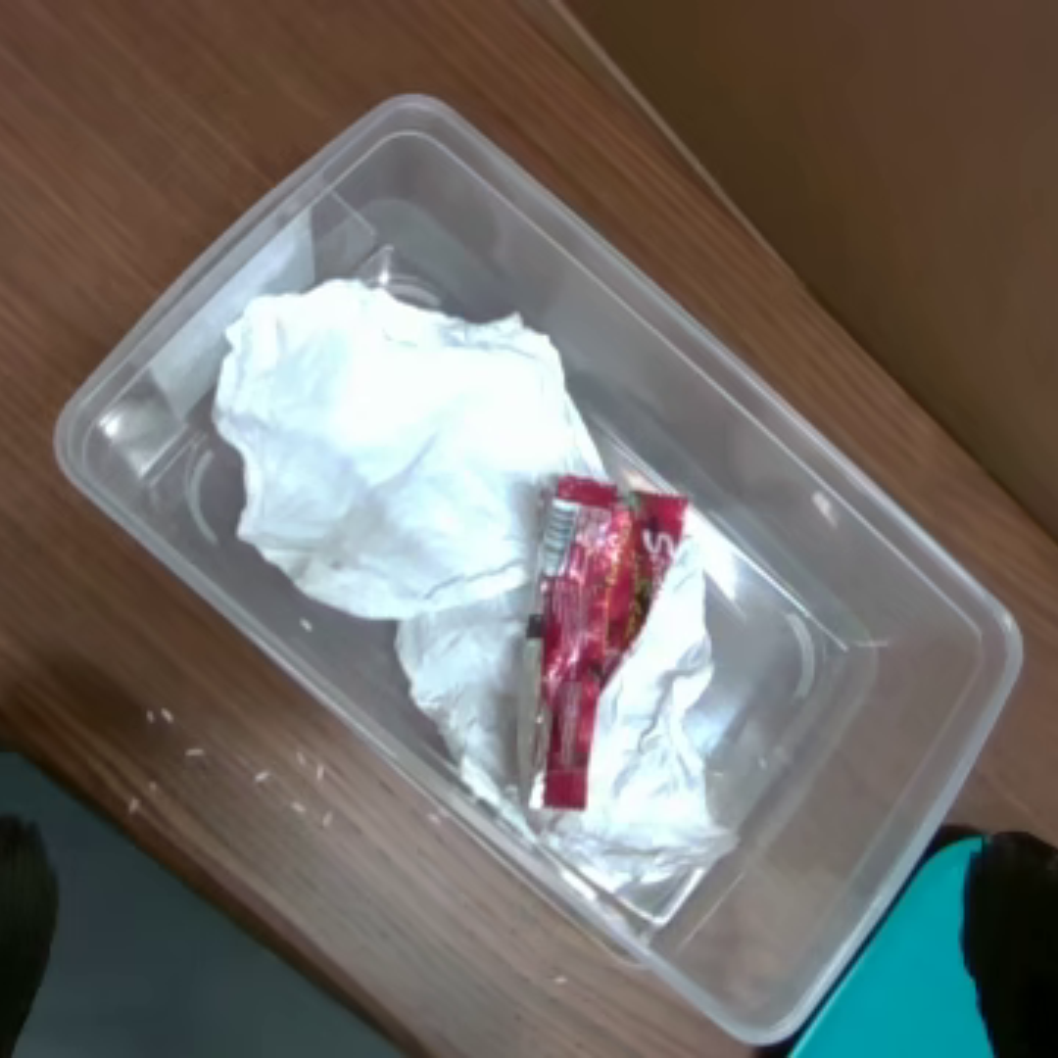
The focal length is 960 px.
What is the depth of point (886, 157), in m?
0.411
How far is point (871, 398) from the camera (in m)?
0.489
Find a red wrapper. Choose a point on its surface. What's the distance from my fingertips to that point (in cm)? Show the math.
Where the fingertips would meet: at (505, 869), depth ≈ 9.5 cm
Red wrapper: at (612, 530), depth ≈ 40.1 cm
Ahead = object depth - fingertip depth = 40.1 - 9.5 = 30.6 cm
Right of the fingertips ≈ 4.2 cm
Down from the fingertips ≈ -3.4 cm
Straight-line distance = √(ahead² + right² + down²) = √(30.6² + 4.2² + (-3.4)²) = 31.1 cm
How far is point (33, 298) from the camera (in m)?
0.403
